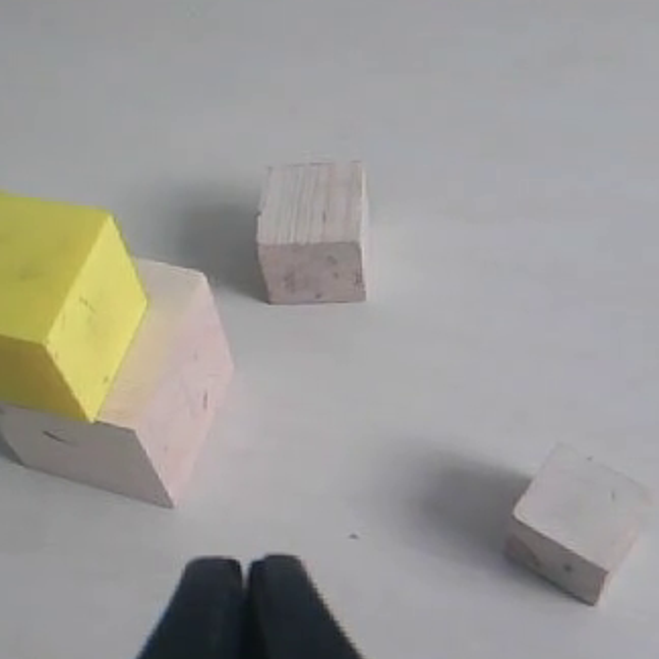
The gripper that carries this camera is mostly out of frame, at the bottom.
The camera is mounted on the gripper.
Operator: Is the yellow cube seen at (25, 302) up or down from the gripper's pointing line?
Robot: down
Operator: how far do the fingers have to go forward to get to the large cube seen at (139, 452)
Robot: 27.1 cm
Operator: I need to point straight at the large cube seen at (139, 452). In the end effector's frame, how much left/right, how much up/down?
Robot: left by 3.7 cm; down by 10.9 cm
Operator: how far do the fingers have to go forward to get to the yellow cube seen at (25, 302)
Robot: 24.3 cm
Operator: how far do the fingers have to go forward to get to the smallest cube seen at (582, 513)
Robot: 23.4 cm
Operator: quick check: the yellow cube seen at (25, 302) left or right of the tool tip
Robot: left
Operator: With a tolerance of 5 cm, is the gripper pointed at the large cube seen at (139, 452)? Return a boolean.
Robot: false
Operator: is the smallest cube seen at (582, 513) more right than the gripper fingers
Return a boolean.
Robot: true
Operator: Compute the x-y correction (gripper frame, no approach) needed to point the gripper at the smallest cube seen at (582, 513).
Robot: right by 13.4 cm; down by 11.6 cm
